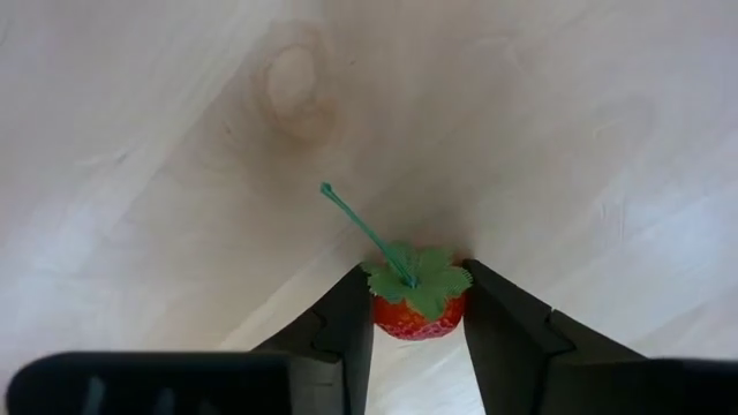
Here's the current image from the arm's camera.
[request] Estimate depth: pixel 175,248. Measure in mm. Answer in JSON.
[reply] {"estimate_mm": 98}
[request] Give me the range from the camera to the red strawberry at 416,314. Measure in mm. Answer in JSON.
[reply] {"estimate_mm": 88}
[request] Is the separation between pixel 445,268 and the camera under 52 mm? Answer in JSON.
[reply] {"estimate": false}
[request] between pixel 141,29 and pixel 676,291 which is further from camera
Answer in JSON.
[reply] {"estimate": "pixel 676,291"}
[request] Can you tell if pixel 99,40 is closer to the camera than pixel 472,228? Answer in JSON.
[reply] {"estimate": true}
